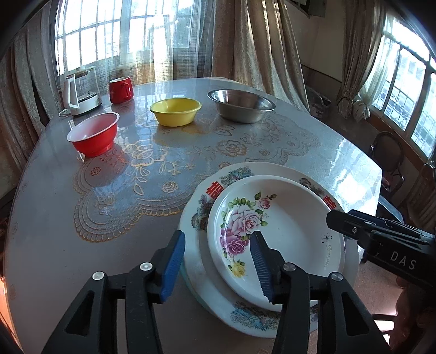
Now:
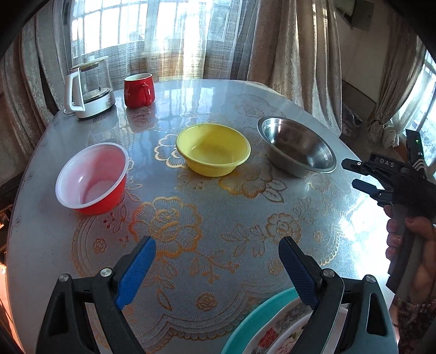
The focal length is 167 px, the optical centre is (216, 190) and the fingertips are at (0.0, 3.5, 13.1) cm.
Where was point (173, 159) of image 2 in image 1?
[149, 123]
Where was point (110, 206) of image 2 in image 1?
[104, 149]
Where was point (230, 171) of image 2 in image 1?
[189, 121]
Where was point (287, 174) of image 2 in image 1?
[236, 122]
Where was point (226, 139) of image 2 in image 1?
[184, 103]
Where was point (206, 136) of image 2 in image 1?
[170, 104]
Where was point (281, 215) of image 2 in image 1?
[229, 141]
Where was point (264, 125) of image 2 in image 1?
[213, 94]
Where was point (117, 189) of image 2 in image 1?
[110, 131]
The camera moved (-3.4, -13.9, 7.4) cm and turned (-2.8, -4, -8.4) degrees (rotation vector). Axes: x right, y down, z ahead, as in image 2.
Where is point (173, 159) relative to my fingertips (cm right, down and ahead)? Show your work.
In image 1: (149, 123)
Lens distortion: too large to triangulate
Depth ≈ 26.8 cm
Right of the camera ≈ -7.1 cm
Down from the camera ≈ -5.2 cm
From the fingertips = (right, down, depth) - fingertips = (-7.1, -5.2, 26.8) - (0.0, 3.5, 13.1) = (-7.1, -8.7, 13.7) cm
Between the fingers? no
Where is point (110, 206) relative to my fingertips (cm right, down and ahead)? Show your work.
In image 1: (104, 149)
Lens distortion: too large to triangulate
Depth ≈ 17.5 cm
Right of the camera ≈ -13.1 cm
Down from the camera ≈ 1.9 cm
From the fingertips = (right, down, depth) - fingertips = (-13.1, 1.9, 17.5) - (0.0, 3.5, 13.1) = (-13.1, -1.6, 4.4) cm
Between the fingers? no
